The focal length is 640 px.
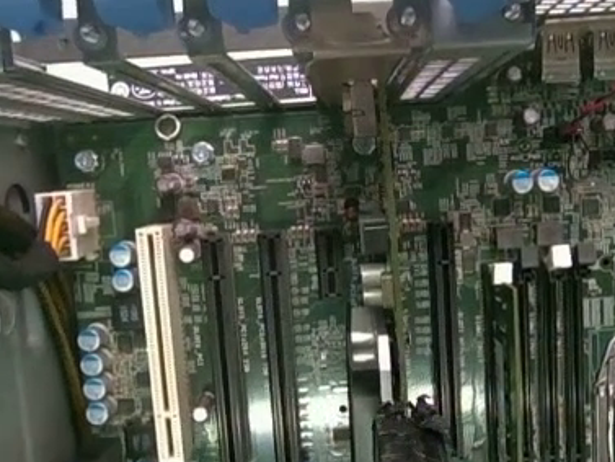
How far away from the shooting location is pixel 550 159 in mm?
229

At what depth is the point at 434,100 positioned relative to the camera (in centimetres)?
22.8

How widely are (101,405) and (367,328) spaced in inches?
4.62

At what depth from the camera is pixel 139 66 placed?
0.139 m

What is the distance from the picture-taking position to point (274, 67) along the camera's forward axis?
15.1 centimetres

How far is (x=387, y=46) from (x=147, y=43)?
4.7 cm

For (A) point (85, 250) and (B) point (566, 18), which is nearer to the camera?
(B) point (566, 18)

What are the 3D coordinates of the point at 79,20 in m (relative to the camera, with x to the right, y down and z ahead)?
(-0.043, -0.040, 0.126)

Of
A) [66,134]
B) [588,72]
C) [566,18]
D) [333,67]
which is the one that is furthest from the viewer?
[66,134]

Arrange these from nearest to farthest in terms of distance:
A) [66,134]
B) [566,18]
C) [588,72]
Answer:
[566,18]
[588,72]
[66,134]

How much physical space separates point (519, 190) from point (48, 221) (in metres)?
0.159

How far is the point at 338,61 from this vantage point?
13.0cm

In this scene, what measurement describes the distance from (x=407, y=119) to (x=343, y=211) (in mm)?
40

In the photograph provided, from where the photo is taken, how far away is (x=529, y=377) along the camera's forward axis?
0.770 ft

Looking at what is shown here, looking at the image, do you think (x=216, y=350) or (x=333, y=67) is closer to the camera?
(x=333, y=67)

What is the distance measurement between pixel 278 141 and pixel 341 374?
90 mm

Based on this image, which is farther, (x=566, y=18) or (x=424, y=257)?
(x=424, y=257)

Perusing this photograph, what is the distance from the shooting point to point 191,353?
0.244 m

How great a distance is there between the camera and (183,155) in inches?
9.40

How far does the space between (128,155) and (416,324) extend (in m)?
0.122

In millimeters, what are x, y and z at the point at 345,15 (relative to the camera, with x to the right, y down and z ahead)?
(7, -41, 123)

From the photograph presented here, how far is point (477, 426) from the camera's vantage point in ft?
0.781

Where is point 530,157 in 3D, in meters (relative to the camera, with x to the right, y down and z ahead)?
(0.082, -0.027, 0.229)
